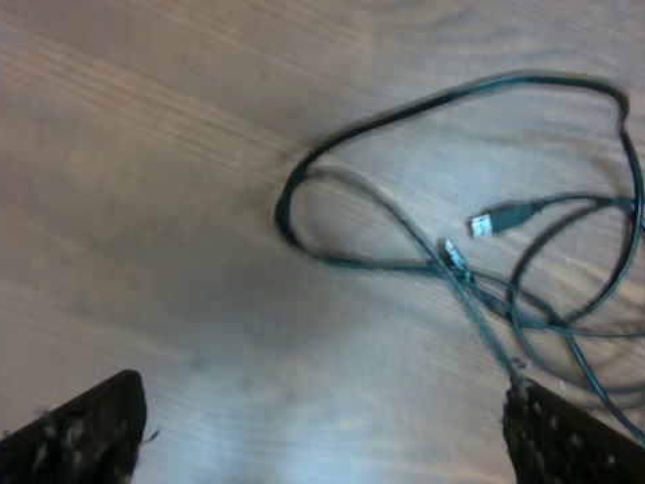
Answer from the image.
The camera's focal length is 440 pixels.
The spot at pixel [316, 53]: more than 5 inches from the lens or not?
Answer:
yes
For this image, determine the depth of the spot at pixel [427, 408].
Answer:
12.1 inches
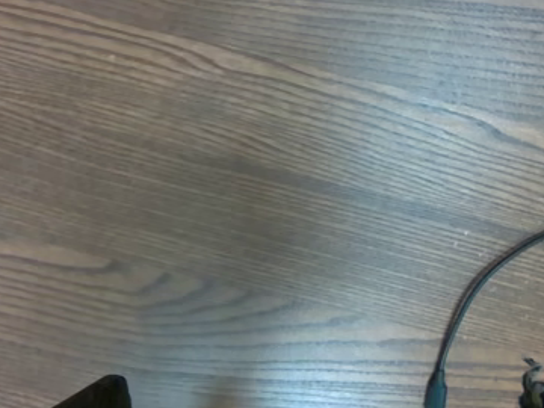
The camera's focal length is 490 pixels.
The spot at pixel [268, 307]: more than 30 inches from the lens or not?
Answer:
no
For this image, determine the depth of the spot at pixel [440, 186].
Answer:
13.4 inches
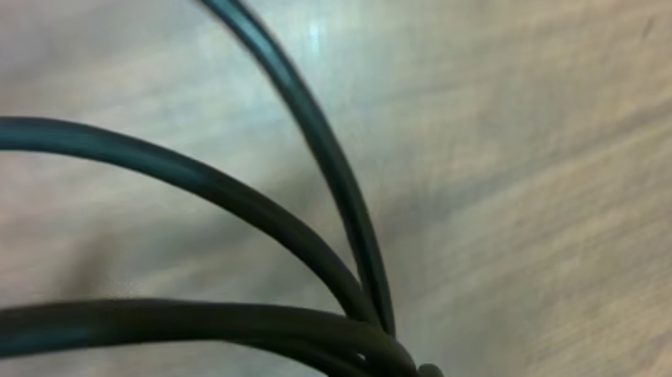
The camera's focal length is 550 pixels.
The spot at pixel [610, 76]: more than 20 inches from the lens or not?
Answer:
no
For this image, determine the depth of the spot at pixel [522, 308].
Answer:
7.7 inches
